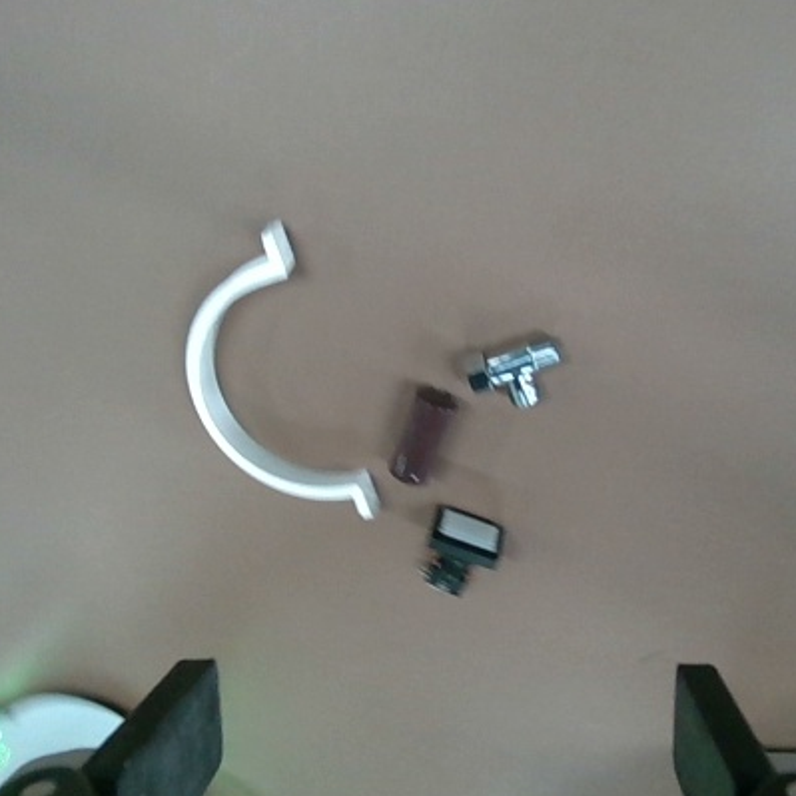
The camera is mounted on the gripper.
Prompt: A graduated filter darkens the photo progressively toward its bottom edge. Which of the white C-shaped clip @ <202, 366> or the white-faced black switch @ <465, 539> gets darkened more?
Response: the white-faced black switch

Prompt: Compared with panning right, does panning the camera left carry more or less chance of the white C-shaped clip @ <202, 366> blocking the middle of the view?
Response: more

Prompt: If this photo were cut into a left photo and a right photo, which one, left or right, would the white C-shaped clip @ <202, 366> mostly fit into?
Response: left

